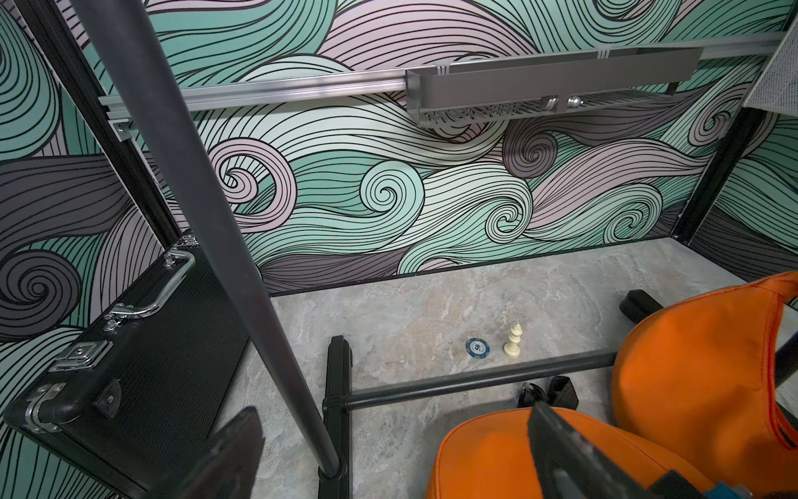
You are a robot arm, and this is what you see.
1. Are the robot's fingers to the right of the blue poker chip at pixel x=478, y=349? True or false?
false
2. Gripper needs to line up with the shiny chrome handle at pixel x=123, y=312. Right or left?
left
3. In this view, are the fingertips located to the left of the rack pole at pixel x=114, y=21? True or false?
false
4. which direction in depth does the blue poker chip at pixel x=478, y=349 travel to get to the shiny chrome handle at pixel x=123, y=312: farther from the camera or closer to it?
closer
